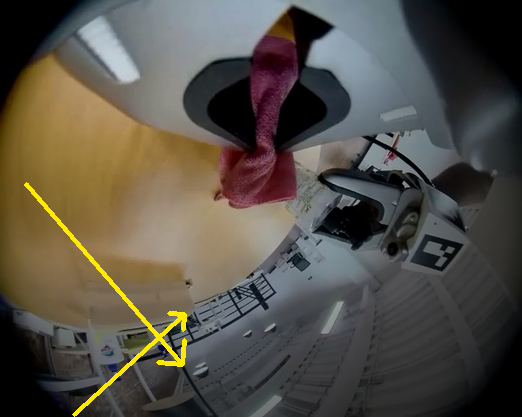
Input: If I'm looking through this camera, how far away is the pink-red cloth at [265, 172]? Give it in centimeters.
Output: 10.8
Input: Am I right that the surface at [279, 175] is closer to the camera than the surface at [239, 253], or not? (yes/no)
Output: yes
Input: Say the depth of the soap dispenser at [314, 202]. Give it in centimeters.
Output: 13.1
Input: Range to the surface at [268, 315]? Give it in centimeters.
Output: 465.1
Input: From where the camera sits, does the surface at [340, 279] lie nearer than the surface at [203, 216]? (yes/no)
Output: no
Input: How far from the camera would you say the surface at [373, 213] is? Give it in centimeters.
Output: 13.8
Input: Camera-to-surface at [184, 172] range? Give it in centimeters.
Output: 12.3
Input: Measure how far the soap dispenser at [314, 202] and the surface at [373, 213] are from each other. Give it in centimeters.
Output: 9.7
